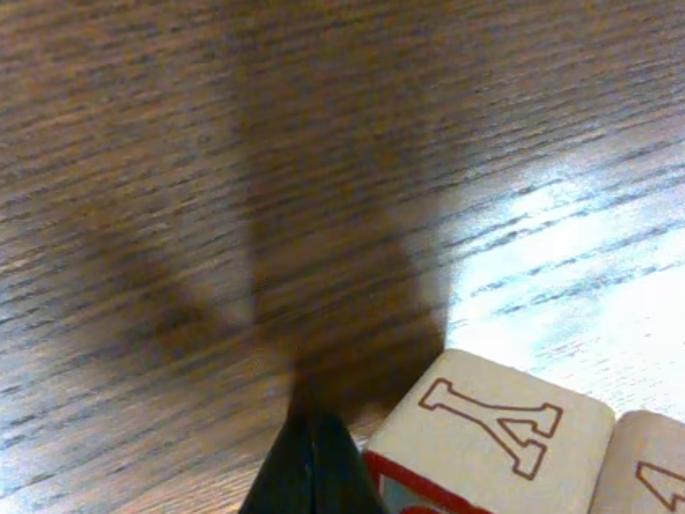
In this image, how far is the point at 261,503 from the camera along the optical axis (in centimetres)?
6.4

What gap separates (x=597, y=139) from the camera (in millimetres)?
93

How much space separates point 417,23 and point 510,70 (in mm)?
18

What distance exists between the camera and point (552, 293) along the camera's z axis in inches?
4.16

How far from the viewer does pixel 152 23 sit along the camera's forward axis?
0.06 meters

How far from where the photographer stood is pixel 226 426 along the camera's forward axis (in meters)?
0.09

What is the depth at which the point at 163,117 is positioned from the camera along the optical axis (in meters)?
0.07

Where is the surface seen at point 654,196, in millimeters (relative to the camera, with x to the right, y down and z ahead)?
(61, -12, 105)

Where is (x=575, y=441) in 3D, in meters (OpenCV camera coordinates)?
(0.037, 0.030, 0.086)

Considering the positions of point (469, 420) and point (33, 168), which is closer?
point (33, 168)

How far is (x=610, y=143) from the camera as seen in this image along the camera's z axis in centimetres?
9.4

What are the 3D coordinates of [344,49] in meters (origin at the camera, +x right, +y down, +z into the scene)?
(0.000, -0.027, 0.070)

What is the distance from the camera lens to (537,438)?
8.6cm

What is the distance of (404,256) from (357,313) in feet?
0.04

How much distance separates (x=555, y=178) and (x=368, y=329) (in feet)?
0.14

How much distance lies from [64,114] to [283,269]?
3.6cm

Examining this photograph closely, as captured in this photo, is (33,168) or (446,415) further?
(446,415)

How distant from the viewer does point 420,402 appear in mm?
91

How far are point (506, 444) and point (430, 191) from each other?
0.138 feet

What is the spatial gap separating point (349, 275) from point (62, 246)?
4.2cm

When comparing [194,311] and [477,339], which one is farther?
[477,339]
